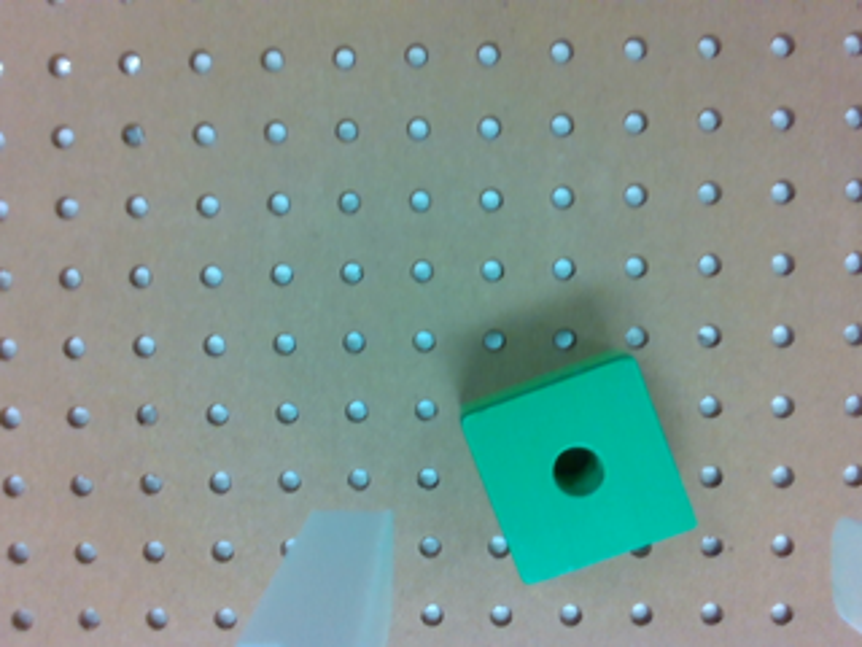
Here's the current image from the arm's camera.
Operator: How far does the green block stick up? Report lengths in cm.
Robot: 3 centimetres
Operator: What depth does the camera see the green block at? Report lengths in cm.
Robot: 29 centimetres
